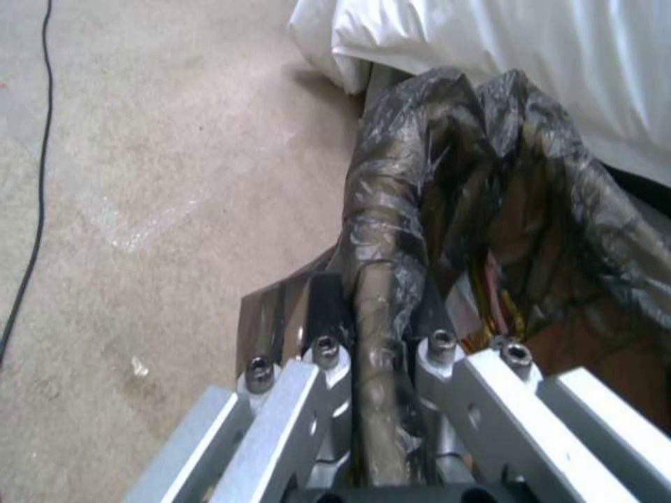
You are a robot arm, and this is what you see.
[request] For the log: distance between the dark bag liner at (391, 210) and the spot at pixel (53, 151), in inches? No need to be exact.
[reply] approximately 30 in
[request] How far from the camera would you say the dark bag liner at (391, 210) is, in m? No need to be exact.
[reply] approximately 0.13 m
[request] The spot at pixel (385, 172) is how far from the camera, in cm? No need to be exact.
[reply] approximately 14 cm
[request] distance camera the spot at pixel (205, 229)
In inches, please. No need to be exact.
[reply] approximately 25 in
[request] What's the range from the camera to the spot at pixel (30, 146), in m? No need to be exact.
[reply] approximately 0.63 m
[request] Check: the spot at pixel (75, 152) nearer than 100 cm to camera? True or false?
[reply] true
